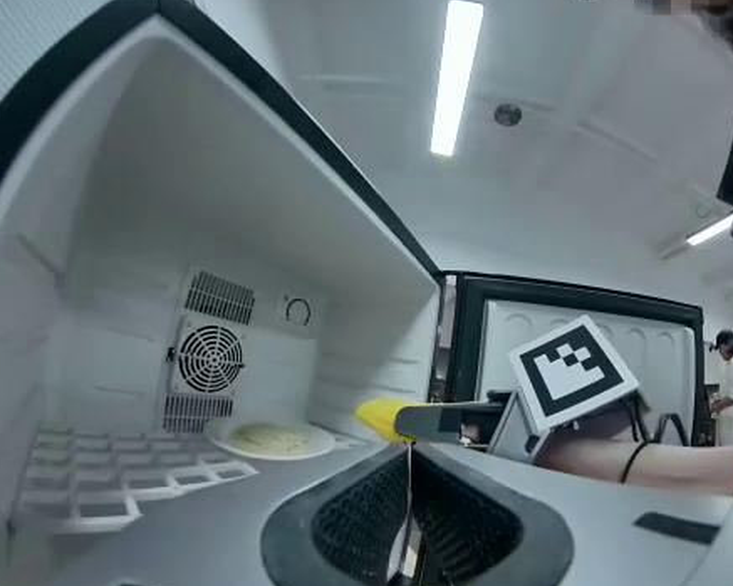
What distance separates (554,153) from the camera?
1769mm

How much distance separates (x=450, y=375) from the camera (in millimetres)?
286

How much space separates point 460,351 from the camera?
11.39 inches

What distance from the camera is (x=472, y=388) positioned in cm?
26.9

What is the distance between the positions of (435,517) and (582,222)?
10.787ft

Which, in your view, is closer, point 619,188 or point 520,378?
point 520,378

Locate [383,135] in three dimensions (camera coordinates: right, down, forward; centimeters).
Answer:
(12.3, -149.0, 220.2)

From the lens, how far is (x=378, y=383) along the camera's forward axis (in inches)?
13.24

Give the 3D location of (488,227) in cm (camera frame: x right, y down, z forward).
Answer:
(127.6, -71.6, 245.3)

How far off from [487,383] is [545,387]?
0.156 m

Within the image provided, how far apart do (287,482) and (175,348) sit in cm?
25.8

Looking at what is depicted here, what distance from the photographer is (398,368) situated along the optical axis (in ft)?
1.072

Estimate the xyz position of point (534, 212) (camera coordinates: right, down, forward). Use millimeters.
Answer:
(1812, -928, 2370)

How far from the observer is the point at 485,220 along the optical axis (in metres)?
2.500

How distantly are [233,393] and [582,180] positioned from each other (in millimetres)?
3025

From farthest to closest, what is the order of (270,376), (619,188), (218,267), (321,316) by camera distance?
(619,188) → (321,316) → (270,376) → (218,267)

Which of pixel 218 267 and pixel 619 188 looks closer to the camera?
pixel 218 267

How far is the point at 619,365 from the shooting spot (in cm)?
9.8

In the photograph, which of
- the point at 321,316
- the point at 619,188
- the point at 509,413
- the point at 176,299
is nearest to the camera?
the point at 509,413

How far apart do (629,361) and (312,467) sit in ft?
1.281

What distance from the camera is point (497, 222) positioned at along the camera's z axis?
96.96 inches

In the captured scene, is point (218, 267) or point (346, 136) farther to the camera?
point (346, 136)

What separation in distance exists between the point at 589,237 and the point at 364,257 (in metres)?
3.080
